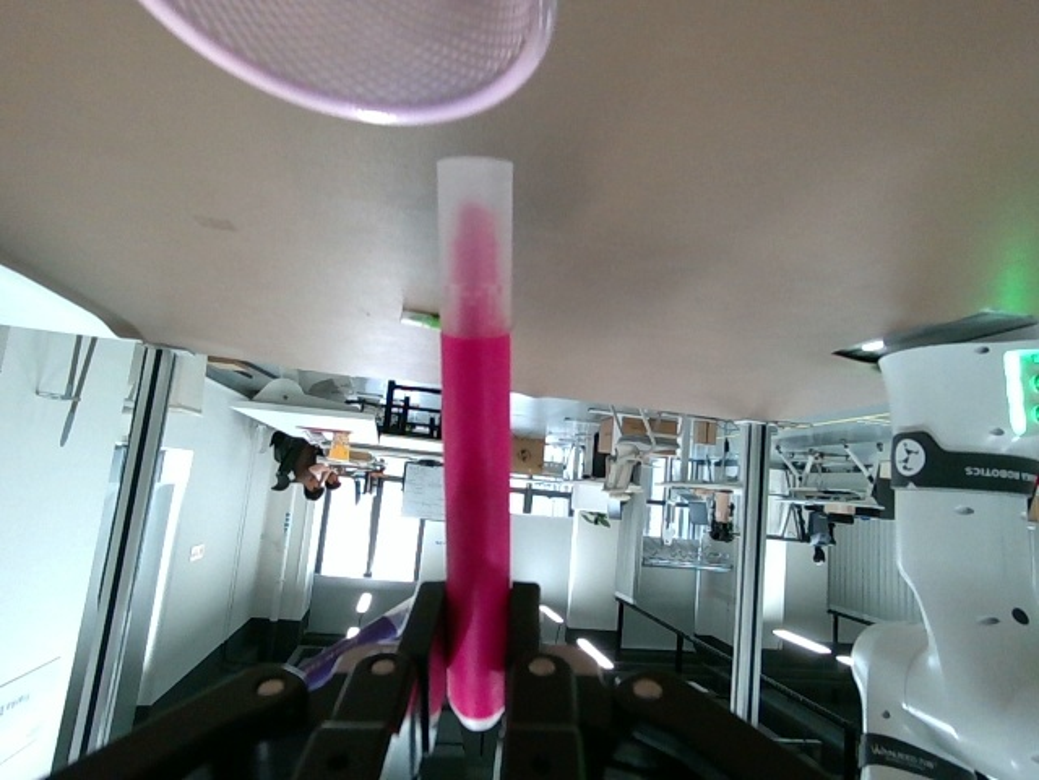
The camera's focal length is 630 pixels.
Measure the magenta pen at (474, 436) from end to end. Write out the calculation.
Physical size ≈ 12.3 cm
Edges: (474, 158), (474, 728)
Size in the image = 728 - 158 = 570 px
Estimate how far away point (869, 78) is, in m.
0.268
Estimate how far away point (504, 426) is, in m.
0.136
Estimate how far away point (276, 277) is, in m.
0.633
